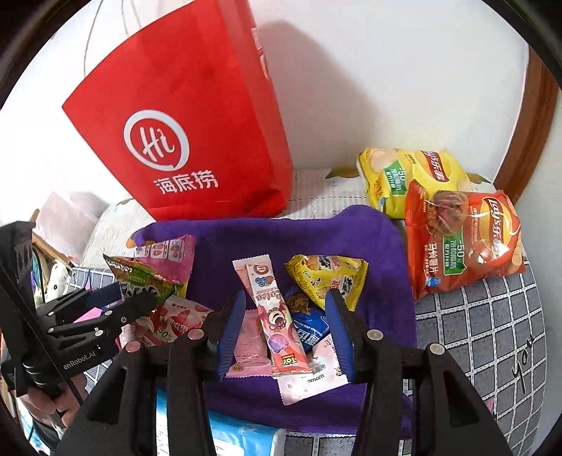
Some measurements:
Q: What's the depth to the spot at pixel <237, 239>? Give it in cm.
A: 25.7 cm.
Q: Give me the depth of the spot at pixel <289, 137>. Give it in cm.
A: 30.1 cm.
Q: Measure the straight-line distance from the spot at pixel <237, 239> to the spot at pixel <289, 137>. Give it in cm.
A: 17.2 cm.
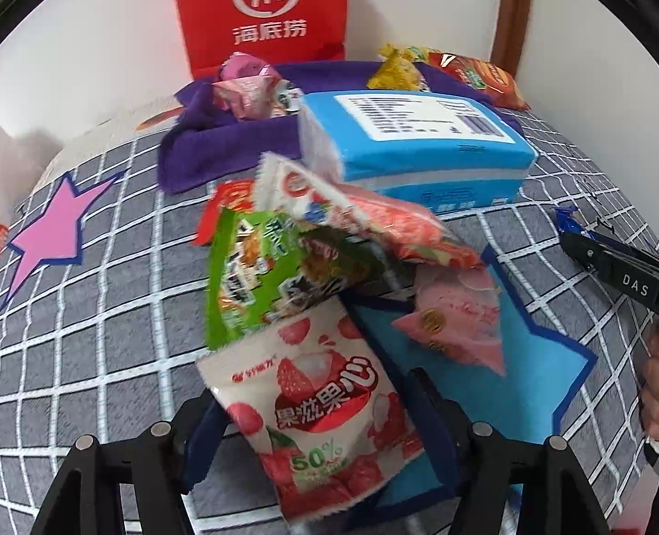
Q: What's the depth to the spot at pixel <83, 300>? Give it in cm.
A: 13.2 cm.
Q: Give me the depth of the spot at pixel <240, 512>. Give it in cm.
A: 7.5 cm.
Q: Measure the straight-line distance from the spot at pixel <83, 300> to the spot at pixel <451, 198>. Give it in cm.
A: 24.8 cm.
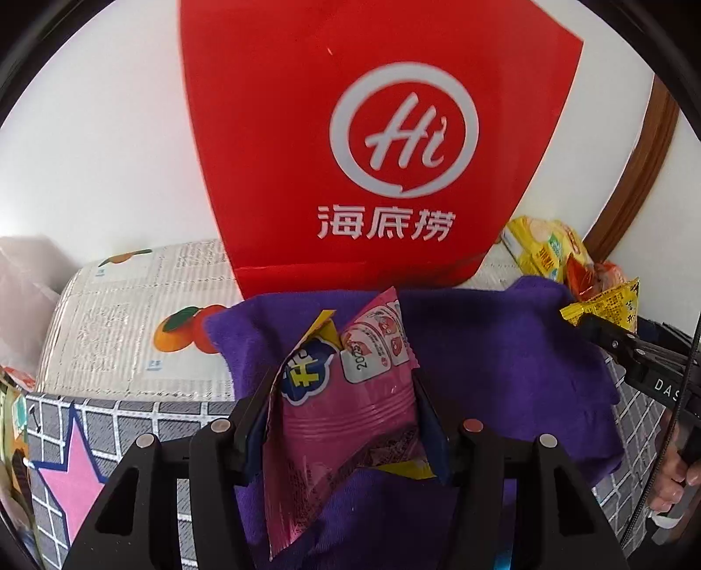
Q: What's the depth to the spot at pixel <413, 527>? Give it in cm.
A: 13.1 cm.
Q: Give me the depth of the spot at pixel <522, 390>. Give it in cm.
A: 19.9 cm.
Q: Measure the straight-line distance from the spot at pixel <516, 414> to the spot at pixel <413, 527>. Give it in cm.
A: 12.9 cm.
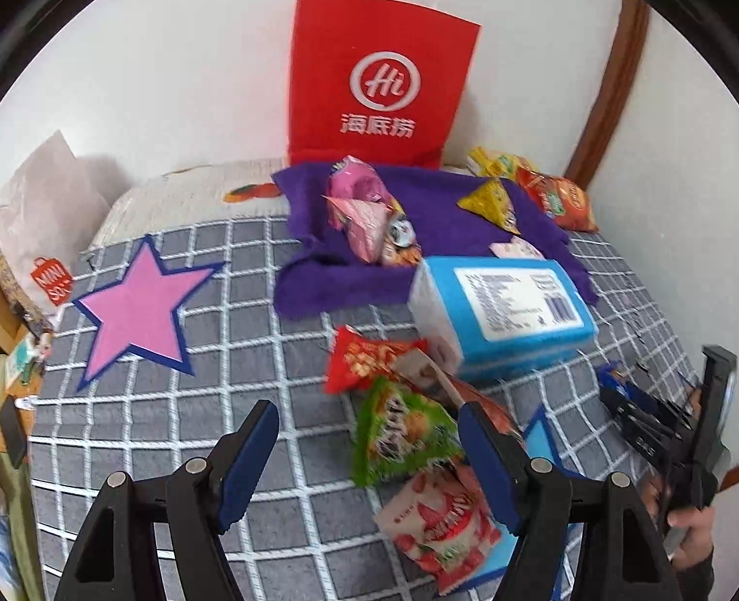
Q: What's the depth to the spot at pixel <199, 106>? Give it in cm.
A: 33.2 cm.
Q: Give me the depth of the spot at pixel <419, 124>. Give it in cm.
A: 35.4 cm.
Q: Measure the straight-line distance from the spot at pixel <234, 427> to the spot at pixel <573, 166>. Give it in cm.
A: 87.2 cm.
